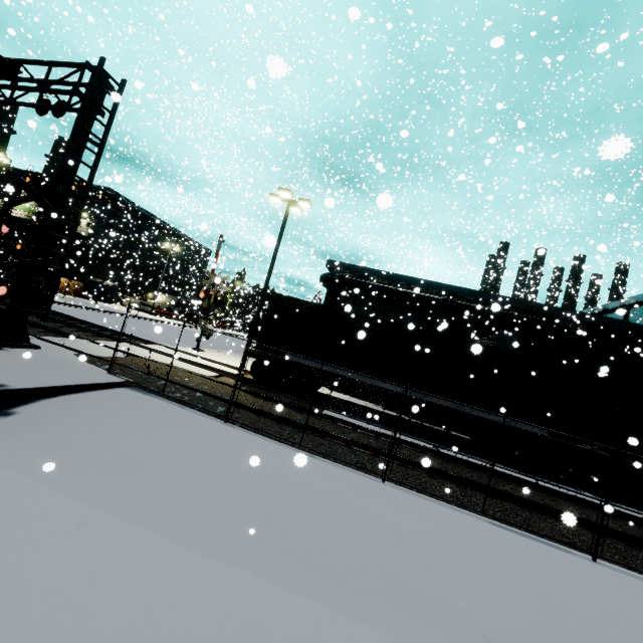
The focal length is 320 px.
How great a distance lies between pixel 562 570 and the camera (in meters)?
5.50

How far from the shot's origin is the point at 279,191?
17.0 meters

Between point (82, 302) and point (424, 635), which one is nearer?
point (424, 635)

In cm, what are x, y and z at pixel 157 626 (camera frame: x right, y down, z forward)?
(-128, 238, 251)

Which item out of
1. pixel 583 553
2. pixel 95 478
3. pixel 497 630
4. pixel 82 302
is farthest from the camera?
pixel 82 302

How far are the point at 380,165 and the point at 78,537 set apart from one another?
7.12 metres

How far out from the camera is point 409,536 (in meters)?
5.26

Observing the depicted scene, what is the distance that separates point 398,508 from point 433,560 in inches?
51.2

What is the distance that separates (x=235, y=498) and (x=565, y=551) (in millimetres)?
6468

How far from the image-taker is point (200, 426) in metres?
7.57

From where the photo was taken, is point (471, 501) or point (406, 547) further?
point (471, 501)

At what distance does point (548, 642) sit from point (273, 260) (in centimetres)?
1660

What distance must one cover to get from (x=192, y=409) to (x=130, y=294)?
49.5 meters

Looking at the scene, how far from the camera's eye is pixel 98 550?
308cm

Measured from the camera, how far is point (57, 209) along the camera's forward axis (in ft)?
32.1

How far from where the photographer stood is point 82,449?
5.52 metres

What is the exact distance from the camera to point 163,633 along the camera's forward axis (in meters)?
2.47

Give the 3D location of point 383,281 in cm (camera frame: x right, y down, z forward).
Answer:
(599, -385, 3117)

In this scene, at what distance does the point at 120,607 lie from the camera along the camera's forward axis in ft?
8.48

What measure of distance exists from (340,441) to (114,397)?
19.3 ft

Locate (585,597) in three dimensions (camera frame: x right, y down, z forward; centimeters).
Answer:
(401, 419, 489)

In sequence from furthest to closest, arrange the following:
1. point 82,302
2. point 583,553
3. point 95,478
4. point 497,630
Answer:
point 82,302
point 583,553
point 95,478
point 497,630

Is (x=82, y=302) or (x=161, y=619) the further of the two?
(x=82, y=302)
